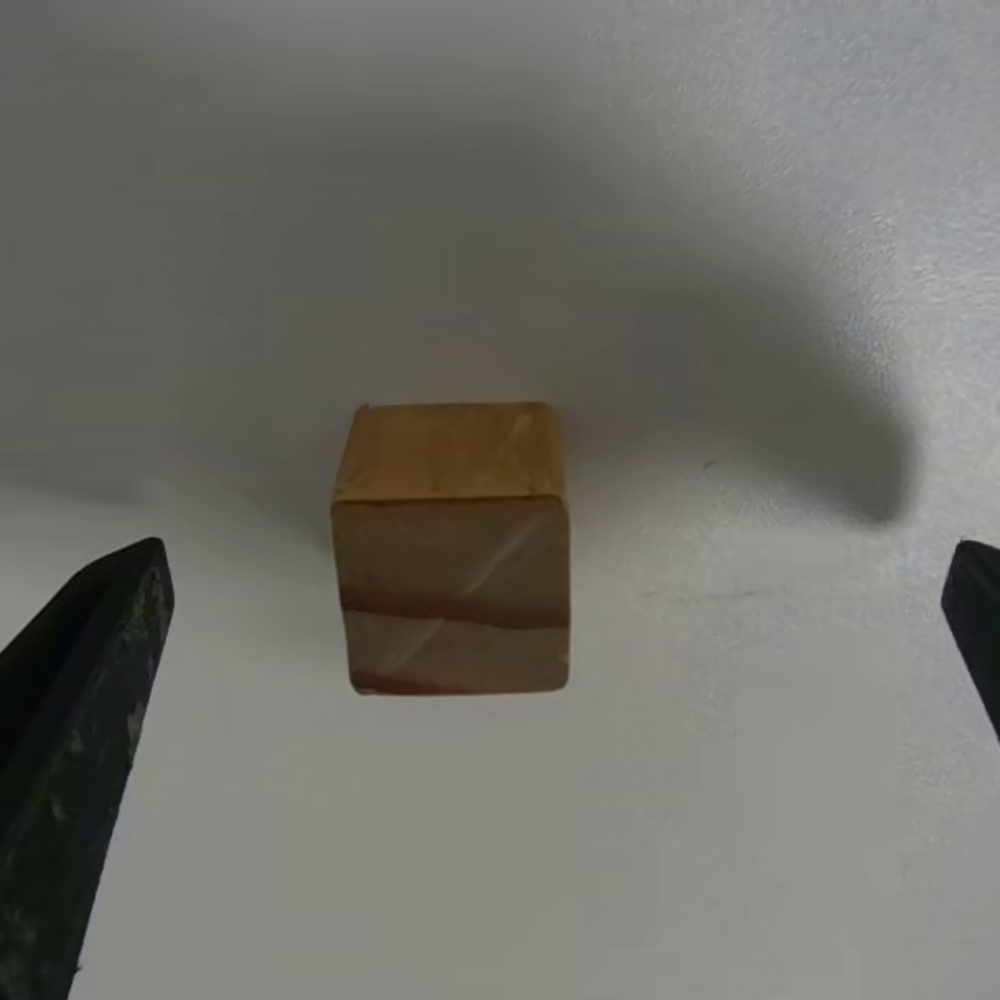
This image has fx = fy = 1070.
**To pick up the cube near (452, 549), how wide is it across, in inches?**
About 1.0 in, judging by the image.

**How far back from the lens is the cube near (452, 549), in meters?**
The cube near (452, 549) sits about 0.113 m away.

